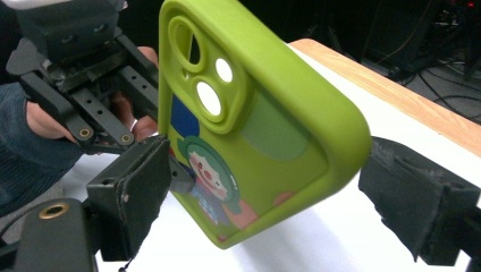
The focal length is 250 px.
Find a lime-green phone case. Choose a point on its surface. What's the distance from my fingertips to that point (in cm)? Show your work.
Where the fingertips would meet: pixel (259, 149), depth ≈ 11.2 cm
Lime-green phone case: pixel (266, 130), depth ≈ 6.3 cm
Ahead = object depth − fingertip depth = 6.3 − 11.2 = -4.9 cm
Right of the fingertips ≈ -0.2 cm
Down from the fingertips ≈ -0.8 cm
Straight-line distance = √(ahead² + right² + down²) = √((-4.9)² + (-0.2)² + (-0.8)²) = 5.0 cm
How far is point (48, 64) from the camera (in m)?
0.133
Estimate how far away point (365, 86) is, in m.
0.485
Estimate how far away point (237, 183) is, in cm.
8.9
